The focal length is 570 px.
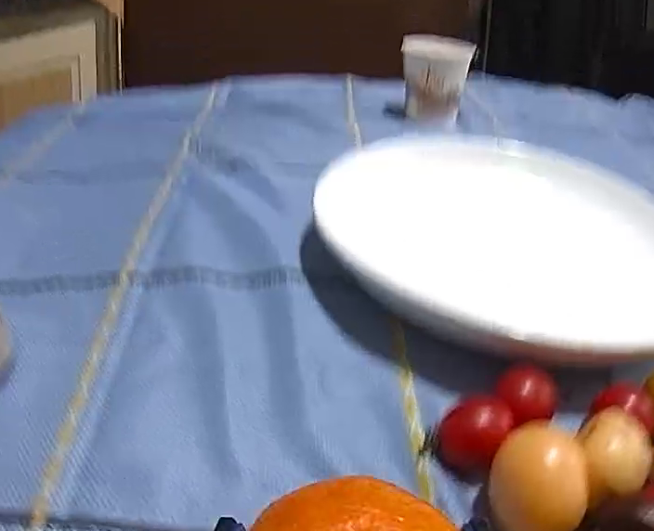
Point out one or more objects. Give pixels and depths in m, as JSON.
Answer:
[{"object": "tablecloth", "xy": [174, 356], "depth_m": 0.272}]

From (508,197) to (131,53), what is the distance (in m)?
1.147

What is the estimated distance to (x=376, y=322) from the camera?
0.296 metres

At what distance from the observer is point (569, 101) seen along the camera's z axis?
71.5cm

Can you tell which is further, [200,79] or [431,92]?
[200,79]

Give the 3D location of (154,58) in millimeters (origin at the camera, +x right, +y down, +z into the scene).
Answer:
(-410, -515, 1283)

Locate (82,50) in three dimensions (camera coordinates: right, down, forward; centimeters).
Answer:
(-57.0, -53.6, 120.7)

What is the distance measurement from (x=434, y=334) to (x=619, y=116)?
23.16 inches

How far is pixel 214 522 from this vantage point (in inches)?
7.63

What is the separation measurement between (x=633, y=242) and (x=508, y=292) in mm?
133

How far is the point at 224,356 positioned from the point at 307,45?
3.940 feet

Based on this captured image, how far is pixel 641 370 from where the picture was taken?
0.889ft

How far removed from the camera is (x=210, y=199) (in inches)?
16.27

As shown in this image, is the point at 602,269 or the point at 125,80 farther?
the point at 125,80

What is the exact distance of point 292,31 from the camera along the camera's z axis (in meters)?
1.305

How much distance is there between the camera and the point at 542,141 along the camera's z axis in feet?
1.870

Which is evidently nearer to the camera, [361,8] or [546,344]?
[546,344]

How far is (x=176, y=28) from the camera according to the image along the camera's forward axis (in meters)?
1.263
